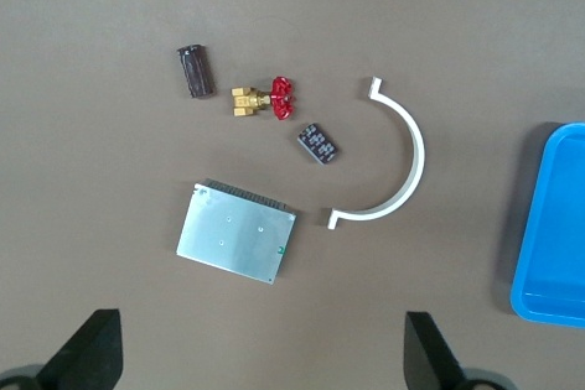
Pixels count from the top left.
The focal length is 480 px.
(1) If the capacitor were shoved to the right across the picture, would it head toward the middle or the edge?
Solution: the middle
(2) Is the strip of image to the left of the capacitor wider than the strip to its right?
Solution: no
